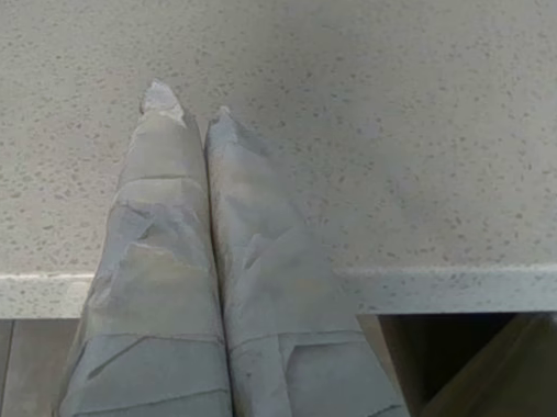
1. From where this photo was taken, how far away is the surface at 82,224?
Approximately 32.6 centimetres
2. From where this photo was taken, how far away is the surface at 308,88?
Approximately 39.8 centimetres
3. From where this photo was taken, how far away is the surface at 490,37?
Approximately 44.0 centimetres
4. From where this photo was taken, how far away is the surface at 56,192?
Approximately 33.4 centimetres
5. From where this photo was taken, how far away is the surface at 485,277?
Approximately 34.6 centimetres
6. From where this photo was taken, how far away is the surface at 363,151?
Approximately 37.4 centimetres
